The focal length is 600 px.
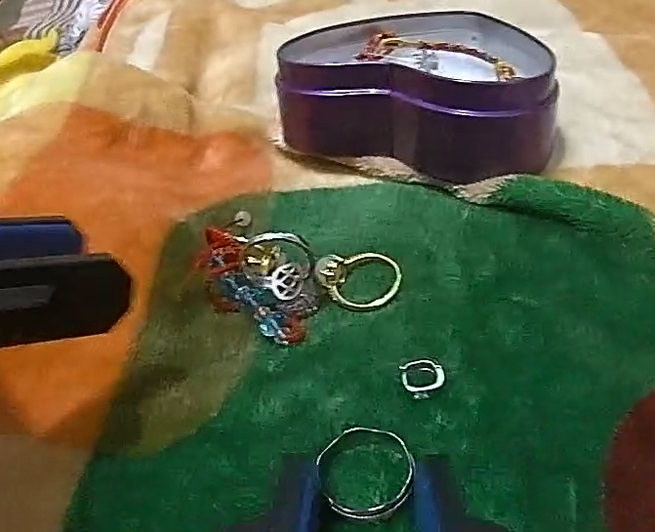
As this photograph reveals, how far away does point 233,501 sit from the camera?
0.122m

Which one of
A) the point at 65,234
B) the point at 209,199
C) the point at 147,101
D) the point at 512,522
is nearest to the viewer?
the point at 512,522

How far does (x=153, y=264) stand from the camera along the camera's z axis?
0.171 m

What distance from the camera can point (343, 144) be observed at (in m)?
0.202

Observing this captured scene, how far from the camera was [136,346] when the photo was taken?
15.3 cm

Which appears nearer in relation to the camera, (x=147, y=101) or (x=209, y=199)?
(x=209, y=199)

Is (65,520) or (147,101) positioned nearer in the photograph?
(65,520)

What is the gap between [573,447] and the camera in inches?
4.67

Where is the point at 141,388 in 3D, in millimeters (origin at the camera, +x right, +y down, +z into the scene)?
(-47, 30, 144)

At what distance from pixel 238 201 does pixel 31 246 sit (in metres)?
0.079

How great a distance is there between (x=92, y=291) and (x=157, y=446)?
0.040 m

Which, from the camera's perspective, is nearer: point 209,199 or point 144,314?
point 144,314

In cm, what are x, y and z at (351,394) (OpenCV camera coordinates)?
(0.6, 3.0, 13.9)

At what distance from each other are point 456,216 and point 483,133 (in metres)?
0.027

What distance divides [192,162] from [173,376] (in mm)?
102

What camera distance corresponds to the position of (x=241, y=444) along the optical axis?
0.436 ft

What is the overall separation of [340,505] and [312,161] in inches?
5.19

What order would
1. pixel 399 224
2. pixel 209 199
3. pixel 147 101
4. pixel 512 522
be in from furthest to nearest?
pixel 147 101
pixel 209 199
pixel 399 224
pixel 512 522

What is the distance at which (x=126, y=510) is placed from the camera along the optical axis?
12.1 cm

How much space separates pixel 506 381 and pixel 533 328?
0.057 feet

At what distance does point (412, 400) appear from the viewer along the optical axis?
5.29 inches

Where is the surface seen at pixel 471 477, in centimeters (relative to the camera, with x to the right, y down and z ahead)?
(3.0, 4.4, 11.8)

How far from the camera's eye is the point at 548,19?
10.82 inches
